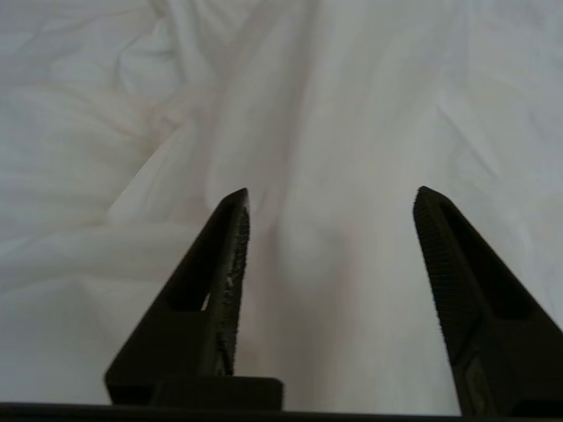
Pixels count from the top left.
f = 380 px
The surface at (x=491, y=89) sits 353 mm from the camera.
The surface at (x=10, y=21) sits 579 mm from the camera.
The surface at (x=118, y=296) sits 195 mm from the camera.
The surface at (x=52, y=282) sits 213 mm from the camera.
